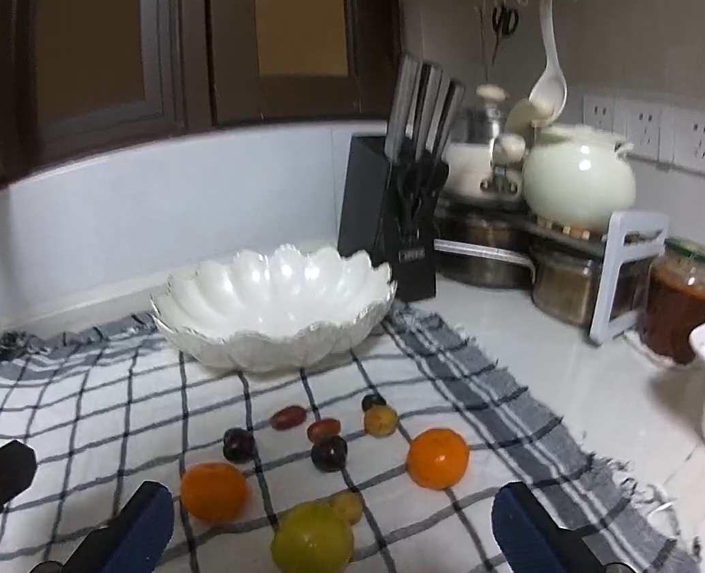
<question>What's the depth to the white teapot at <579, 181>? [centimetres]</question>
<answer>It's about 43.9 centimetres away.</answer>
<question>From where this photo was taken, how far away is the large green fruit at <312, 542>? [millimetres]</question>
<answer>Close to 190 millimetres.</answer>
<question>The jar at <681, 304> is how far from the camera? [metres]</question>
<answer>0.392 metres or so.</answer>
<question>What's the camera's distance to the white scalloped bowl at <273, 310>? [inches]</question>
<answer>About 21.7 inches from the camera.</answer>
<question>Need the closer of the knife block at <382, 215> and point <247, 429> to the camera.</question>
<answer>Point <247, 429> is nearer the lens.</answer>
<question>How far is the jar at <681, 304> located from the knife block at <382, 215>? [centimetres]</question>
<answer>Around 39.5 centimetres, point to point.</answer>
